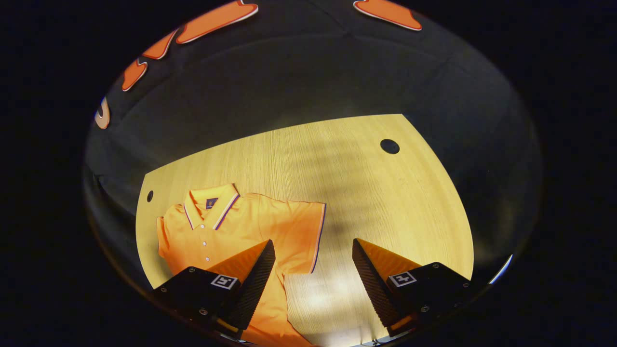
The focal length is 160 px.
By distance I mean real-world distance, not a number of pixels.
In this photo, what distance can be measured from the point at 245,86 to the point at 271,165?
219 millimetres

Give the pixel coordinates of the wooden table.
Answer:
[376,202]

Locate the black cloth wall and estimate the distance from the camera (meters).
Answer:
(308, 82), 0.269 meters

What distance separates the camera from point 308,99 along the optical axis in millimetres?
322

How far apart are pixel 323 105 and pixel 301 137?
11.2cm

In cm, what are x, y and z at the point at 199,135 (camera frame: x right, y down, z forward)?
(-31.8, -13.9, 34.9)

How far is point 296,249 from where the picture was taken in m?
0.25

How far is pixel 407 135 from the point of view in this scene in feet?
1.17

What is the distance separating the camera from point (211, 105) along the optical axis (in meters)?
0.27

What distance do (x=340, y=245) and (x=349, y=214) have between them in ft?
0.23

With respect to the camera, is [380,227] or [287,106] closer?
[380,227]

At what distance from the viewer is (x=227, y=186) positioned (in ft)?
1.08

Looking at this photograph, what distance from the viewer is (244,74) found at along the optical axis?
0.22 meters

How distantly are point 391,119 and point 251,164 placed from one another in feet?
1.39

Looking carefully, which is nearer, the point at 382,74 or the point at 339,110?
the point at 382,74

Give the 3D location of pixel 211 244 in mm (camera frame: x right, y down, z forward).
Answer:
(-216, 167, 260)

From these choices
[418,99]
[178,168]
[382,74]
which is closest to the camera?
[382,74]

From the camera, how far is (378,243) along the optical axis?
241 mm

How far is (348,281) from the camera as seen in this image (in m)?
0.21
